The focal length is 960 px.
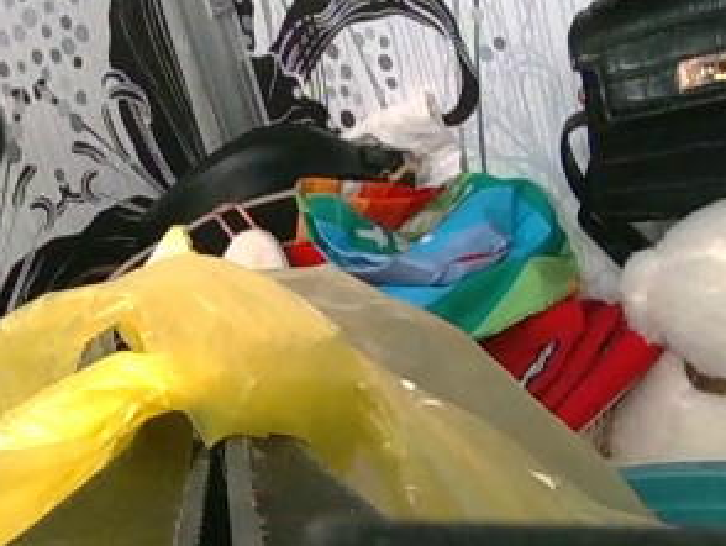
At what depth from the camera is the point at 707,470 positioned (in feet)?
0.83

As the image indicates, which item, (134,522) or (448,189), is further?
(448,189)

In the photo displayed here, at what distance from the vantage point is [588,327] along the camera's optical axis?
2.063 feet

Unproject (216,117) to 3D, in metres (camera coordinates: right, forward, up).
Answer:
(-0.133, 0.857, 0.140)

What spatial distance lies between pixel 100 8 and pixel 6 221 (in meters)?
0.20

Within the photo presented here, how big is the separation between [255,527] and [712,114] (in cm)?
55.1

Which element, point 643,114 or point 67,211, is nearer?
point 643,114

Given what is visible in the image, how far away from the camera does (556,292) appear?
0.68m

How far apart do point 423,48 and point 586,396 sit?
0.990 ft

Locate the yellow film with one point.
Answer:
[238, 339]

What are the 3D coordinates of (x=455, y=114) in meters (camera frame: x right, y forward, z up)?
(0.069, 0.757, 0.122)

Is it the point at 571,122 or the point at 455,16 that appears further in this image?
the point at 455,16

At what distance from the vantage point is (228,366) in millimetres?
122

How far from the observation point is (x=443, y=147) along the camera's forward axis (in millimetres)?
764

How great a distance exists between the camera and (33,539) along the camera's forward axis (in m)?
0.08

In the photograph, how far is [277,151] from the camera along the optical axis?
0.70 meters

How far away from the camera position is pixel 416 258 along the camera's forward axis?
2.117ft
